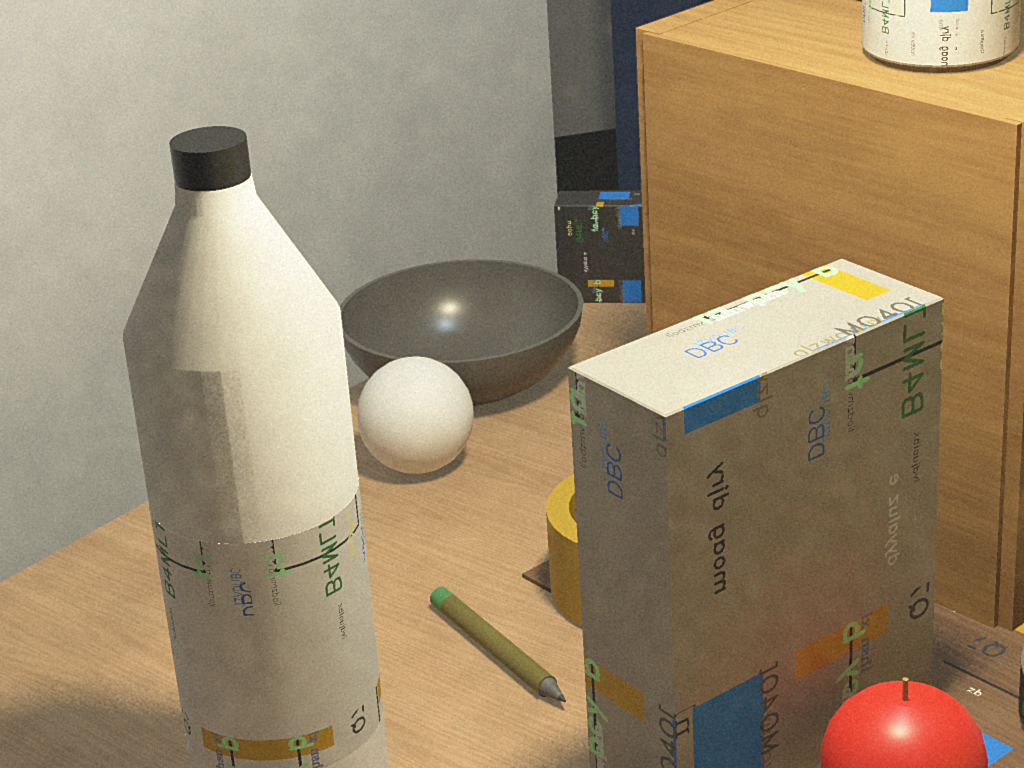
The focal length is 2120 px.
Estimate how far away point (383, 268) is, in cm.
152.4
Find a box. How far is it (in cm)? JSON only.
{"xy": [757, 520], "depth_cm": 86.7}
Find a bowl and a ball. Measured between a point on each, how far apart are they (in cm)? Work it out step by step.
Bowl: at (466, 322), depth ≈ 136.6 cm
Ball: at (415, 415), depth ≈ 118.0 cm
Offset across the image ≈ 6.2 cm
Depth offset = 136.6 − 118.0 = 18.6 cm
Straight-line distance = √(offset across the image² + depth offset²) = √(6.2² + 18.6²) = 19.6 cm
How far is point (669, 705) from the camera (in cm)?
87.7
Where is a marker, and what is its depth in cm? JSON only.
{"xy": [496, 644], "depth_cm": 103.9}
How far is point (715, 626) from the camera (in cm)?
87.3
